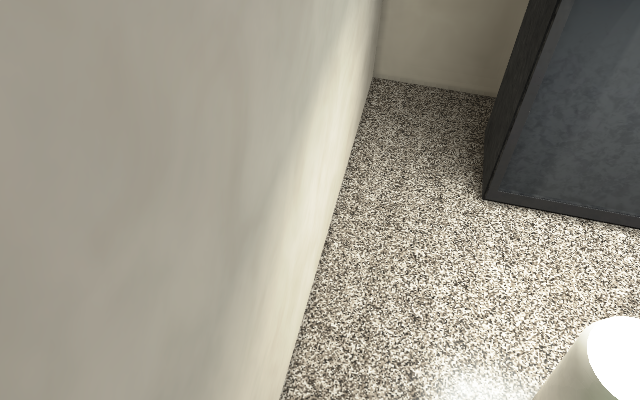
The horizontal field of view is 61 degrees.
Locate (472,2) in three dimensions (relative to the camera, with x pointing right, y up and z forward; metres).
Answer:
(0.937, 1.213, 3.365)

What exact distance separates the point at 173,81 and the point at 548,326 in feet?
7.936

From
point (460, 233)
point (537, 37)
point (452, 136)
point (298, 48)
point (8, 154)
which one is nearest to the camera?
point (8, 154)

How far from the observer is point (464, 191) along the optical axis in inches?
125.62

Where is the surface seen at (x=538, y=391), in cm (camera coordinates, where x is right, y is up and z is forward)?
(91.6, -80.3, 229.6)

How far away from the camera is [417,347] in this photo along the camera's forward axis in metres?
2.513

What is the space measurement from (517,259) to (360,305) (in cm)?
89.1

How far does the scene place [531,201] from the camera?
3036 mm

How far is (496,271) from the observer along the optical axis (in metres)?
2.816

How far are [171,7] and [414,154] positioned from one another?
9.311 feet

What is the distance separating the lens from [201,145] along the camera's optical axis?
84.2cm

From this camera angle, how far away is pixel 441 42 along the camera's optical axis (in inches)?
141.90

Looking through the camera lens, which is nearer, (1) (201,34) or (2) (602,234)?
(1) (201,34)

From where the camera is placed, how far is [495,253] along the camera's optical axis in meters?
2.894

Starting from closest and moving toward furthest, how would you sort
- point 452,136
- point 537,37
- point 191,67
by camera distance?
point 191,67 < point 537,37 < point 452,136

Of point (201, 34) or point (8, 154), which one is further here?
point (201, 34)

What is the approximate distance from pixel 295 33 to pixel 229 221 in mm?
515

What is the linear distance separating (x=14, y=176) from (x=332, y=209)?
2544 mm

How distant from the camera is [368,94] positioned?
378.1 cm

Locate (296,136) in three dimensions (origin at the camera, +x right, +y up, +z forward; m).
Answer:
(-0.067, 0.182, 1.573)

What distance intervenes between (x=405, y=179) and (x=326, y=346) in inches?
46.54

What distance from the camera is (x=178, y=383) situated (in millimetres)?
957
